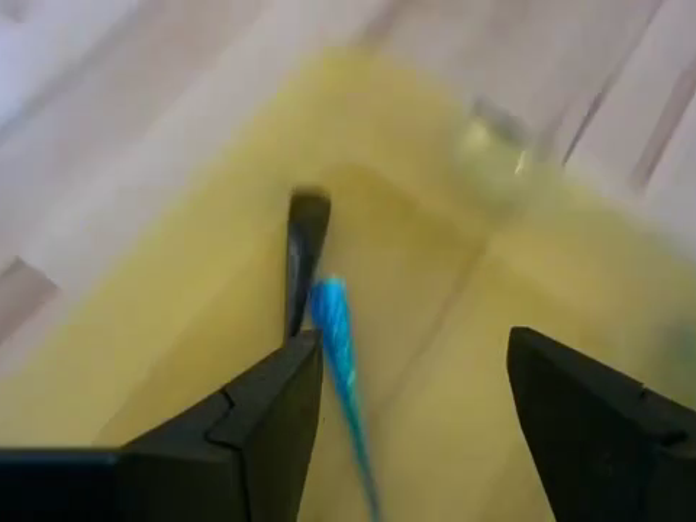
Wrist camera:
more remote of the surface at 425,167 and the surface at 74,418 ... surface at 425,167
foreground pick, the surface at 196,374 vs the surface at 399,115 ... surface at 196,374
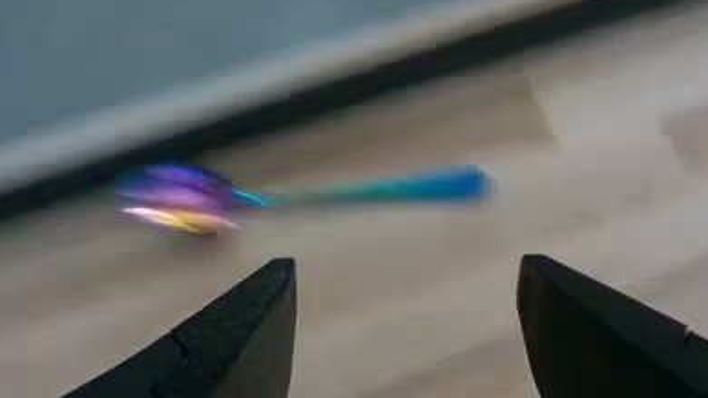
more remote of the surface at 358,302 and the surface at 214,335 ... surface at 358,302
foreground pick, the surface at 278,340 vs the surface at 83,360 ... surface at 278,340
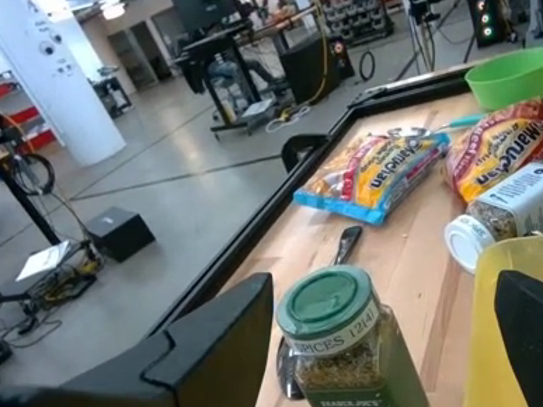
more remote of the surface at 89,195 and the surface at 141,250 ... surface at 89,195
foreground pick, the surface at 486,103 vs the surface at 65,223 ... surface at 486,103
